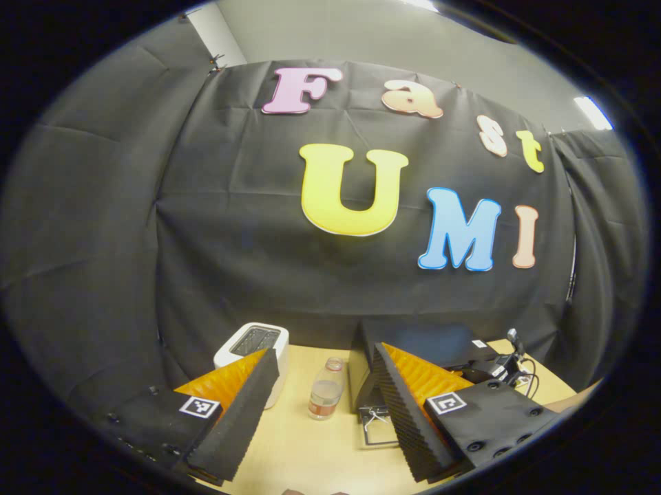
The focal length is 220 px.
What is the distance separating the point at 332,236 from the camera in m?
0.685

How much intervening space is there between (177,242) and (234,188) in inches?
11.67

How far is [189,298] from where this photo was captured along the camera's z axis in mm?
672

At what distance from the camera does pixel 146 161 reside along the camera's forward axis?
0.458 meters

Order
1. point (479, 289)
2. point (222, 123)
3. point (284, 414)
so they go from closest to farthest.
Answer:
point (284, 414), point (222, 123), point (479, 289)

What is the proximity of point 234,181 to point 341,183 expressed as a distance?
34.9 cm

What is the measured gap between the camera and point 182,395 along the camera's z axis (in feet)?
0.186

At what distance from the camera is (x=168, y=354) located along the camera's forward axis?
2.134 ft

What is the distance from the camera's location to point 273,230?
2.202ft

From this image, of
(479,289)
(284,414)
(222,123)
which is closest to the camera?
(284,414)

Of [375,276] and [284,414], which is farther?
[375,276]

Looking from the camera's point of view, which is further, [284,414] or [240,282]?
[240,282]

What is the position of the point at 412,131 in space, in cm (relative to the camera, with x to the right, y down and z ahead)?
(30.0, -47.6, 65.6)

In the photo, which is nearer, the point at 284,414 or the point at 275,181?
the point at 284,414

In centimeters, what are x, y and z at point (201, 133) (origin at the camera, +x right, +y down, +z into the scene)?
(-46.6, -48.6, 60.4)

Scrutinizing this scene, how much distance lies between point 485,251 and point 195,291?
1114mm

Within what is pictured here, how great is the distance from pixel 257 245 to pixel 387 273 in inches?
17.24

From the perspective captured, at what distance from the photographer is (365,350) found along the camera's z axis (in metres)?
0.448

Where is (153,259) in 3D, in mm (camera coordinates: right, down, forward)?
(-598, 42, 572)

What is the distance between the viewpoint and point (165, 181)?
0.600m

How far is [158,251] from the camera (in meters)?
0.606

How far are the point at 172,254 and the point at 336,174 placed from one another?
25.32 inches

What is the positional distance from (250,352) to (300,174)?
1.932ft
